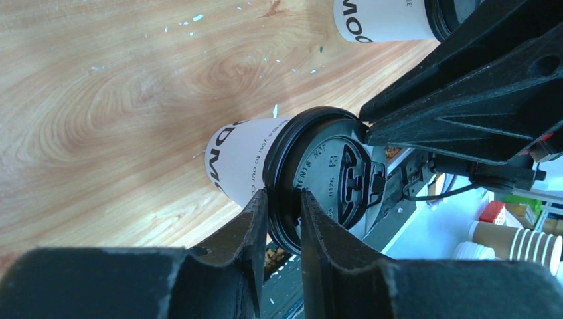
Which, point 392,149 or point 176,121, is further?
point 392,149

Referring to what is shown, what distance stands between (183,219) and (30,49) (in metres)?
0.144

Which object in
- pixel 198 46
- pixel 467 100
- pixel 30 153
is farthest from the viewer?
pixel 198 46

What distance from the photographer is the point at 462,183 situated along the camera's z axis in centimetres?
60.0

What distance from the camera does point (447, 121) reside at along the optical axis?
14.4 centimetres

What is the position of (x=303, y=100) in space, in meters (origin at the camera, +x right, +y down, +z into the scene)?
(0.017, -0.063, 0.292)

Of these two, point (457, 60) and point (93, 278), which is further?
point (457, 60)

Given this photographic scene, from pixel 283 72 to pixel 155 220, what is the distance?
16.9cm

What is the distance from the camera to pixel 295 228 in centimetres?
14.6

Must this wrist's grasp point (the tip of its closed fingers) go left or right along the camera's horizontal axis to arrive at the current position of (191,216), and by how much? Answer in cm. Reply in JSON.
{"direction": "left", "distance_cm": 7.6}

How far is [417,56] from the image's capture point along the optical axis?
42.3 centimetres

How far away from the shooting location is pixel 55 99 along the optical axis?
167 mm

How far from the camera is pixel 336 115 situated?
15.5 cm

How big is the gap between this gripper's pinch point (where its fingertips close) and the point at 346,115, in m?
0.055

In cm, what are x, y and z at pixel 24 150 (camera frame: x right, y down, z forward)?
(-15.0, -0.7, 16.2)

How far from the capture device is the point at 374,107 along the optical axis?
16.5 centimetres

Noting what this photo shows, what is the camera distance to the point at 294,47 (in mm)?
274

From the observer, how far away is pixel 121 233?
0.202m

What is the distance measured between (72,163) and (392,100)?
7.75 inches

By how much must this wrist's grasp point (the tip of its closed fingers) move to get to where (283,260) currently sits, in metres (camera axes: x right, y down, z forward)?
(-0.002, 0.091, 0.167)

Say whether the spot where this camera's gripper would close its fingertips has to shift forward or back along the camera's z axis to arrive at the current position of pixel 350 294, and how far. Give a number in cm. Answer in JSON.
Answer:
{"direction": "back", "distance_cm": 10.2}

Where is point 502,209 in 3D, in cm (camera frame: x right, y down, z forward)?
(57.7, 12.5, 75.9)

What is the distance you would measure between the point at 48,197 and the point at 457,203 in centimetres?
69.2

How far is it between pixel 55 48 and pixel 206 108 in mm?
98

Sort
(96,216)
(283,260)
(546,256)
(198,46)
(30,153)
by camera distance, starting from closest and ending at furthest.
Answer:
1. (30,153)
2. (96,216)
3. (198,46)
4. (283,260)
5. (546,256)

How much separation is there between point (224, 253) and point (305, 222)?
0.039 metres
